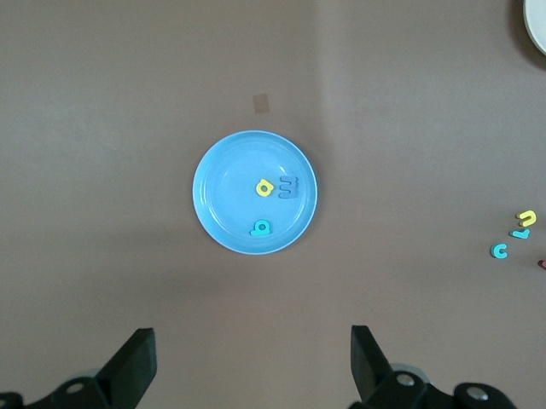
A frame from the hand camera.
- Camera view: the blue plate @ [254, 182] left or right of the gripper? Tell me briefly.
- Should be left.
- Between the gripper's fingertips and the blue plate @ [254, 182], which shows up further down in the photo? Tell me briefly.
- In the photo, the gripper's fingertips appear further down.
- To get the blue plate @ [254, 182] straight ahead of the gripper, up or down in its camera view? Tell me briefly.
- Shift up, then it points at the blue plate @ [254, 182].
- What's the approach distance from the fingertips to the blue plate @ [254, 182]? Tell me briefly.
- Still 38.5 cm.
